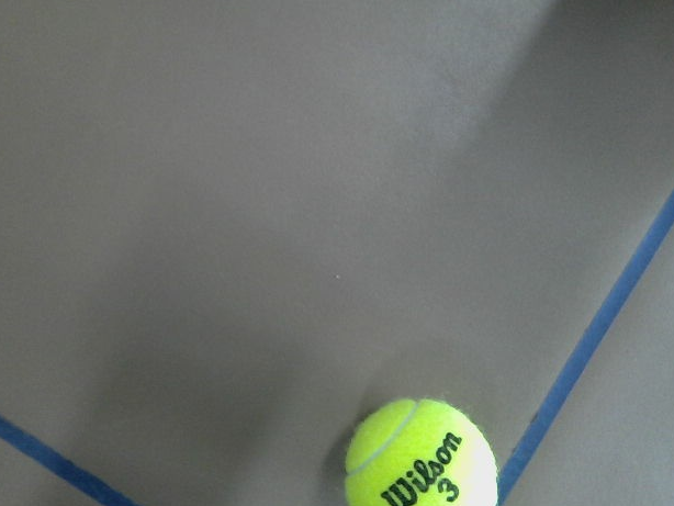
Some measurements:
Prompt: Is the spot at pixel (663,187) in excess of 55 centimeters from the lens?
A. No
B. Yes
Response: A

Prompt: How far would I have to move to get from the spot at pixel (557,299) to the spot at pixel (489,325) in a straight line?
A. 8.6 centimeters
B. 4.1 centimeters
Response: B

Prompt: camera to the spot at pixel (512,70) distance pls
A. 19.8 centimeters
B. 28.5 centimeters
Response: B

Prompt: Work out how far the spot at pixel (447,370) is from the spot at pixel (603,347).
A. 4.2 centimeters
B. 8.8 centimeters
C. 1.0 centimeters
D. 2.0 centimeters
Response: B

Prompt: Along the viewing direction, how far away is the spot at pixel (603,347)?
A. 59.9 centimeters
B. 27.8 centimeters
Response: B

Prompt: How far does the camera sit from the spot at pixel (557,299)?
A. 59.1 centimeters
B. 40.6 centimeters
C. 27.8 centimeters
Response: C

